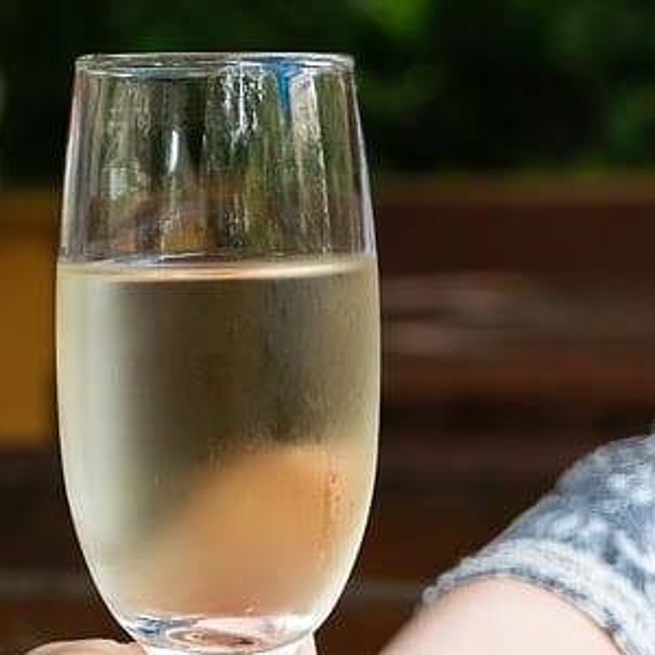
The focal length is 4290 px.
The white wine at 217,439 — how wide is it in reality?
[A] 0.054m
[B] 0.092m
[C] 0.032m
A
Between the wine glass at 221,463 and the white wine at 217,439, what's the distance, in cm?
0.4cm
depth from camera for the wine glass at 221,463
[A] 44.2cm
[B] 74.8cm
B
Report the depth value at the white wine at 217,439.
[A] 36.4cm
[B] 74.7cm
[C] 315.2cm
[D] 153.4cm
B
